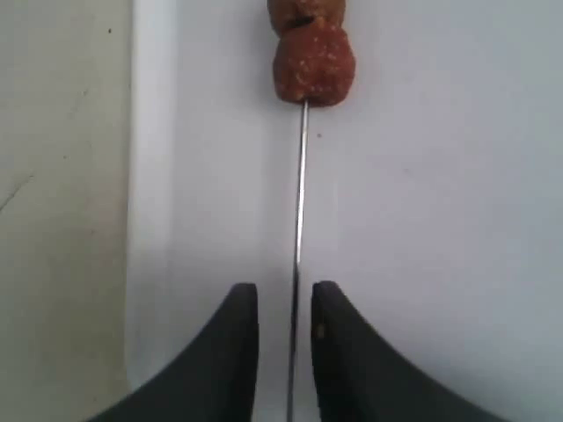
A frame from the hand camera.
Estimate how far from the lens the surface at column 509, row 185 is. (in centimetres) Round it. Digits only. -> 11
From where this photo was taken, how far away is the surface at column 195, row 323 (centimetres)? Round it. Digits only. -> 18
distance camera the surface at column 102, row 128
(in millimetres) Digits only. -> 225
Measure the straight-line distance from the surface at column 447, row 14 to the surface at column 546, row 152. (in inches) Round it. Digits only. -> 2
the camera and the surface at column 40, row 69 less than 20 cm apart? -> no
